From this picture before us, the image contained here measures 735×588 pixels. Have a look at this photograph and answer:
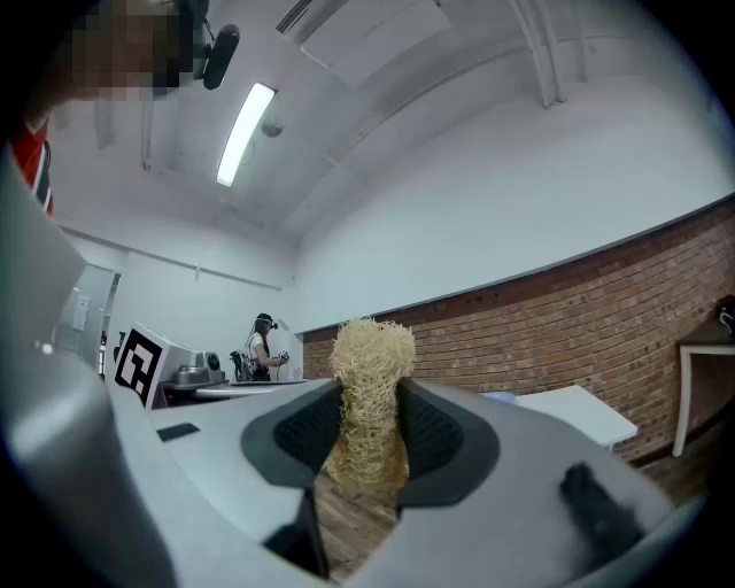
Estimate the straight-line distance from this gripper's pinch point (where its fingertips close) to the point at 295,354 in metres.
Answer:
2.68

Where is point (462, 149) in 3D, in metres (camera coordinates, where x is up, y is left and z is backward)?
(1.324, -0.849, -1.209)

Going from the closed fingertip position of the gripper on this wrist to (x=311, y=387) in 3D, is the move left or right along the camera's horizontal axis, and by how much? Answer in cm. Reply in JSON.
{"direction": "left", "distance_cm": 2.6}

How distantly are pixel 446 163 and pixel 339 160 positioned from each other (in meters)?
1.22

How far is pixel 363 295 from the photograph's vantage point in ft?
5.39

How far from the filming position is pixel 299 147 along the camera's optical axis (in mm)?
1545

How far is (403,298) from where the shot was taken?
4.410ft

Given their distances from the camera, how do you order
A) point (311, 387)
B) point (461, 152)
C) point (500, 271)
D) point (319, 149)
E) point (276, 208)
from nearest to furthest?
1. point (311, 387)
2. point (500, 271)
3. point (461, 152)
4. point (319, 149)
5. point (276, 208)

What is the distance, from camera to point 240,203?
2.08 m

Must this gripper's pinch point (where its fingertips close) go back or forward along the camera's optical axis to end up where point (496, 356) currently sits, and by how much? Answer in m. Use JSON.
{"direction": "forward", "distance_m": 0.828}

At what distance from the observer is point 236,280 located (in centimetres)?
206.6

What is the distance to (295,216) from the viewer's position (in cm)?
249.0

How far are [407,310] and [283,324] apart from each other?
1913 mm

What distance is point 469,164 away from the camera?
1153mm

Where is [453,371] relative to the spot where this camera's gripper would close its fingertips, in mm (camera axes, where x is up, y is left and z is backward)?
(-496, -595, -992)

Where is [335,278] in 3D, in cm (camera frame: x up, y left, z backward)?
(17.9, 39.4, -199.6)

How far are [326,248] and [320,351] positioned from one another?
138.5 centimetres

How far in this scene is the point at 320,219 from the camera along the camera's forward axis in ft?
8.58

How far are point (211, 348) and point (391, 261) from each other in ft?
7.58

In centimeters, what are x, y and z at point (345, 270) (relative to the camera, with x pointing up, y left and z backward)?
(26.1, 27.4, -190.9)

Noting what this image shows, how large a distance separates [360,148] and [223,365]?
3042 millimetres

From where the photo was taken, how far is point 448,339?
117.7 cm

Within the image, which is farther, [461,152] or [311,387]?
[461,152]

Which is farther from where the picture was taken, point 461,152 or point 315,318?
point 315,318

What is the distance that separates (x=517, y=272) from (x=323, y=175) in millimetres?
2280

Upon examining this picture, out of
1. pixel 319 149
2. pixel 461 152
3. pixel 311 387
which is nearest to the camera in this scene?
pixel 311 387

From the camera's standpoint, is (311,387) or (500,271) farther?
(500,271)
